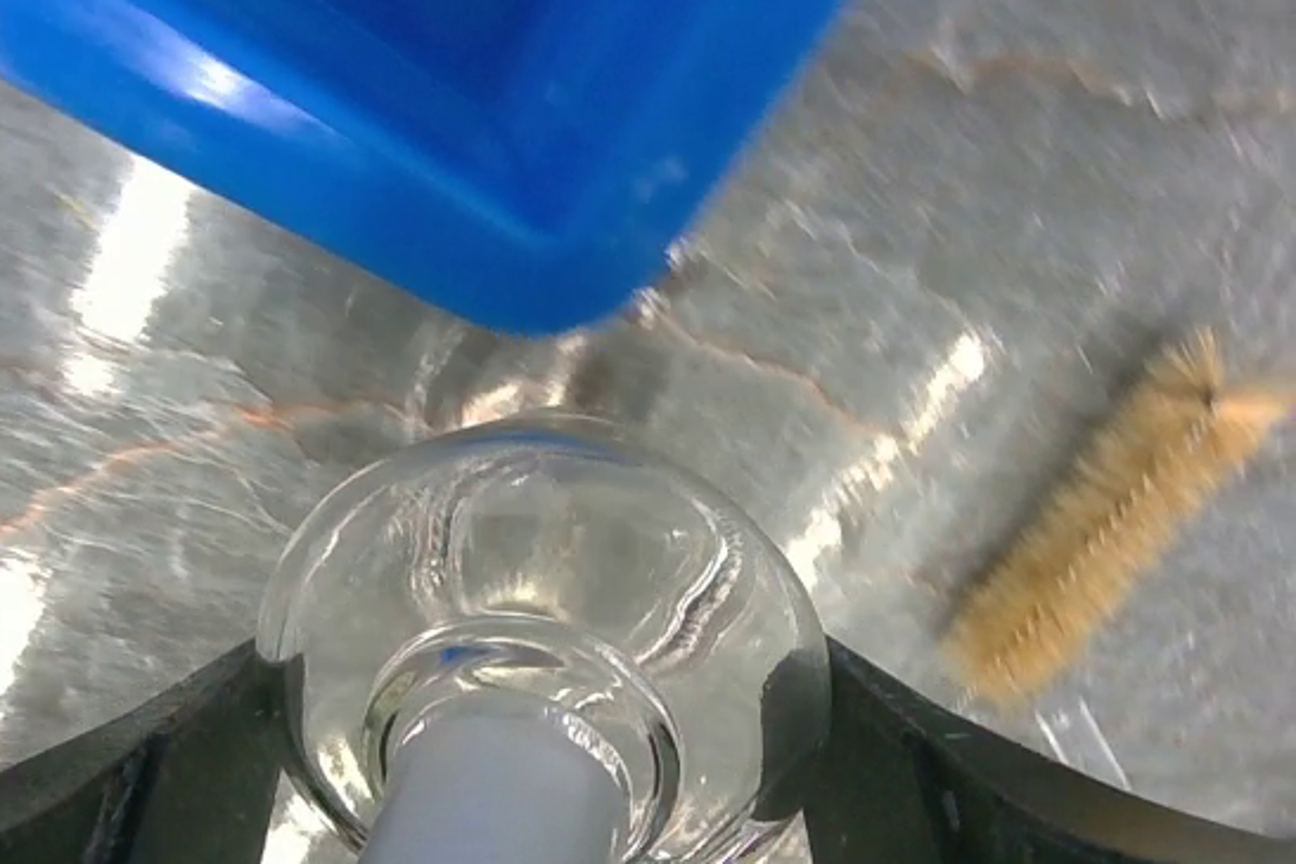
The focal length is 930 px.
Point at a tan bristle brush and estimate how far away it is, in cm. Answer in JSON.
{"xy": [1183, 434], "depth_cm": 18.7}
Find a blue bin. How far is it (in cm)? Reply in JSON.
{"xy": [614, 84], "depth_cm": 8.5}
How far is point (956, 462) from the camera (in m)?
0.206
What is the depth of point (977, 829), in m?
0.084
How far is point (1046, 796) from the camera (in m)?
0.083
